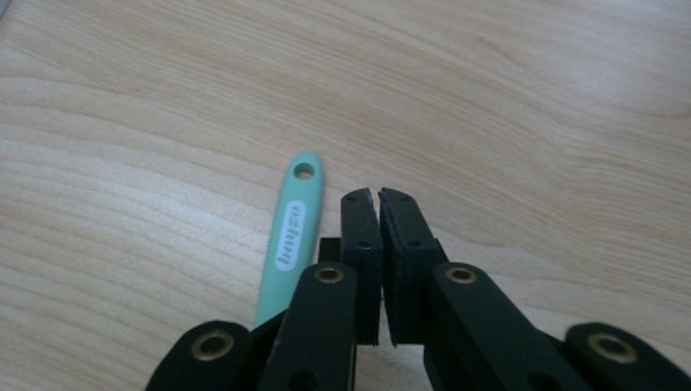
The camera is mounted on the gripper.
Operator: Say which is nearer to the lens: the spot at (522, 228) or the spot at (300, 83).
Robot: The spot at (522, 228).
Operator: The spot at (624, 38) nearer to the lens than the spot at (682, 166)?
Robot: Nope.
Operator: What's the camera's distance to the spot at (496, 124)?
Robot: About 148 millimetres.
